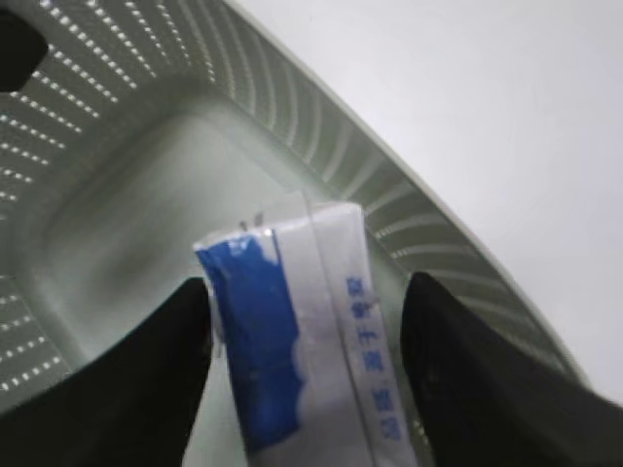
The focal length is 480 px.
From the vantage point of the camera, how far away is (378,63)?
0.26 metres

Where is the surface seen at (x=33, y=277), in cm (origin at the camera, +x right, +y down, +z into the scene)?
(-15.3, 3.4, 26.3)

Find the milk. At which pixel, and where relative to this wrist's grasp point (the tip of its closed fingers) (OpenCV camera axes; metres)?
(264, 321), offset (-0.010, -0.002, -0.015)

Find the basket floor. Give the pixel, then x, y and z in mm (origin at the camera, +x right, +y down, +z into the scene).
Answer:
[126, 225], at (-102, 5, 260)

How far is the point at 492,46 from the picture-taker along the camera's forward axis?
249 millimetres

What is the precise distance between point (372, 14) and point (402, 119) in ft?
0.19

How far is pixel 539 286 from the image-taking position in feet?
0.79

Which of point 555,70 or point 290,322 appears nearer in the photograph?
point 290,322

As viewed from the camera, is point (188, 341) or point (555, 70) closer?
point (188, 341)

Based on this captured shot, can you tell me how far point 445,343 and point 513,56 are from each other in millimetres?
204

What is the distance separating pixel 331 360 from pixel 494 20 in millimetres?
215

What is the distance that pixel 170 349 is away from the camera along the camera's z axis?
3.51 inches

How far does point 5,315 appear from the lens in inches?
9.63

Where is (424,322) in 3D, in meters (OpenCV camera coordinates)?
(0.024, 0.023, 0.102)

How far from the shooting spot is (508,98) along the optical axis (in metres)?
0.25

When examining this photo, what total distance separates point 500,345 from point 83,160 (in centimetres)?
23.9

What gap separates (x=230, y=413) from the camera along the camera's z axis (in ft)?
0.82

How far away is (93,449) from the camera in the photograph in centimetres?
5.8
